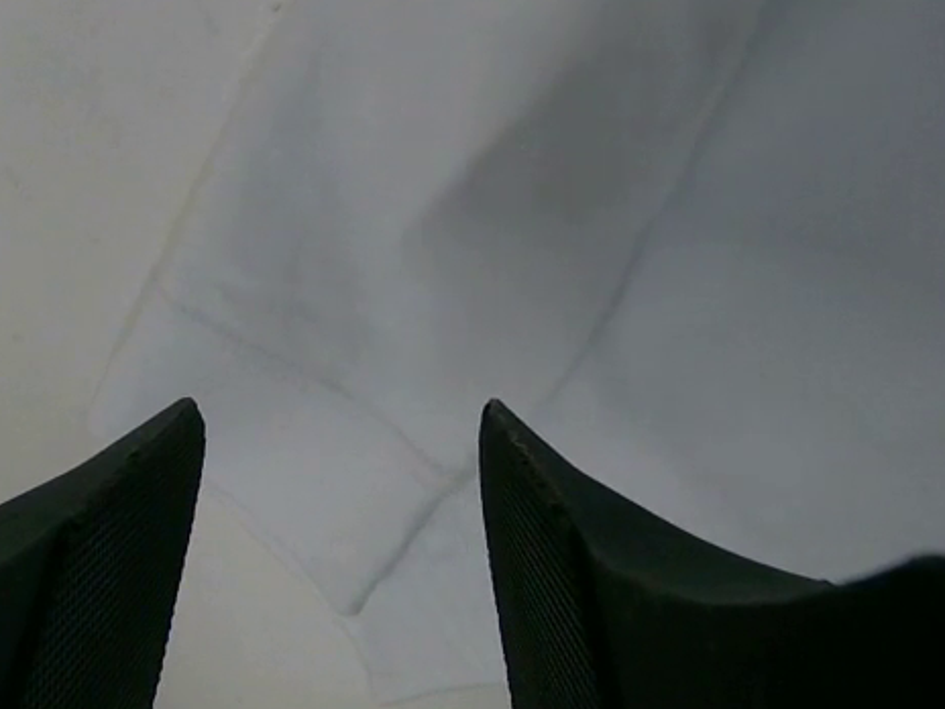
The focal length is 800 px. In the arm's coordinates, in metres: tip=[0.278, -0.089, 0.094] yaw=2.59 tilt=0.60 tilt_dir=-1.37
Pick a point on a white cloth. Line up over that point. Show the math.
White cloth: at (512, 174)
Going straight down, the gripper lands at: (478, 259)
Error right in the image ~ 0.008 m
Error up in the image ~ 0.025 m
Image right, in the arm's axes = (cos(yaw), sin(yaw)) = (cos(2.59), sin(2.59)) = (-0.852, 0.524)
Image up, in the arm's axes = (-sin(yaw), cos(yaw)) = (-0.524, -0.852)
Move = error right * image right + error up * image up = 0.008 * (-0.852, 0.524) + 0.025 * (-0.524, -0.852) = (-0.020, -0.017) m
Goal = tip + move = (0.278, -0.089) + (-0.020, -0.017) = (0.258, -0.106) m
Distance to move = sqrt((-0.020)**2 + (-0.017)**2) = 0.026 m
Lined up to begin with (within 0.02 m)? 0.026 >= 0.02, so no
